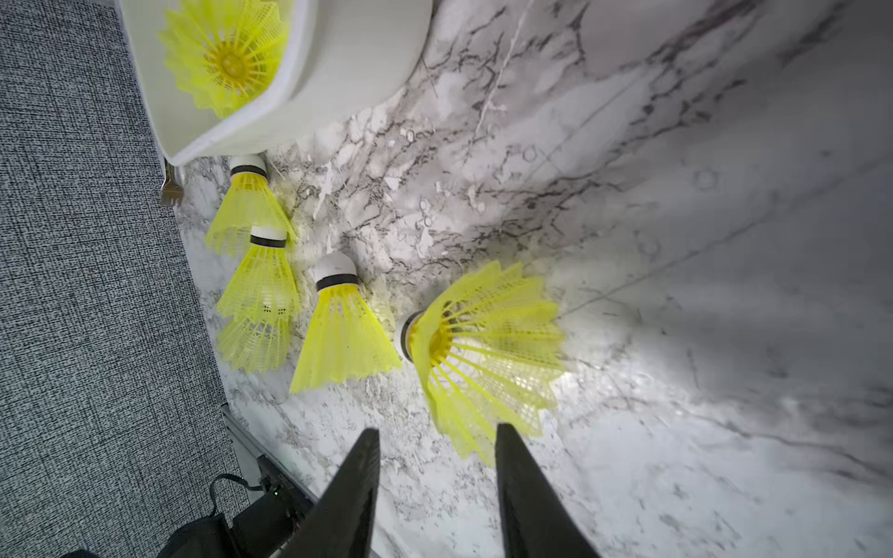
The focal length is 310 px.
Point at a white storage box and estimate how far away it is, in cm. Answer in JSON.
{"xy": [355, 45], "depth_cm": 10.8}
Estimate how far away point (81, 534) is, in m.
0.512
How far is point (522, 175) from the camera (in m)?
0.124
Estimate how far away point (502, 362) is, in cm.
14.2
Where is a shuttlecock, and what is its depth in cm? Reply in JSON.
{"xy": [349, 349], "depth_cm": 17.7}
